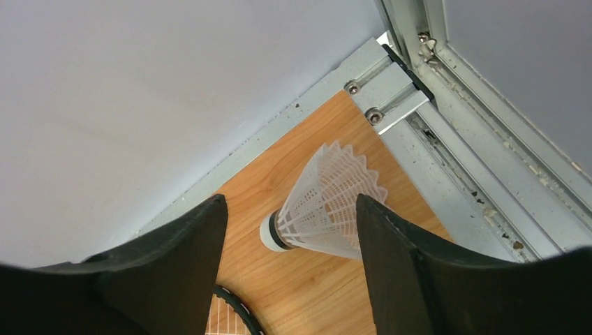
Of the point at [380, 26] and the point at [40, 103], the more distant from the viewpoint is the point at [380, 26].
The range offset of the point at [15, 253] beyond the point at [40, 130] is 80 millimeters.
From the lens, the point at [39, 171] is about 193 millimeters away.
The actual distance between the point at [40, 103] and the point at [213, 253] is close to 128 millimeters.
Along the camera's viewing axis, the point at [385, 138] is 205 millimeters out.
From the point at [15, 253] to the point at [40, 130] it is 153 millimeters.
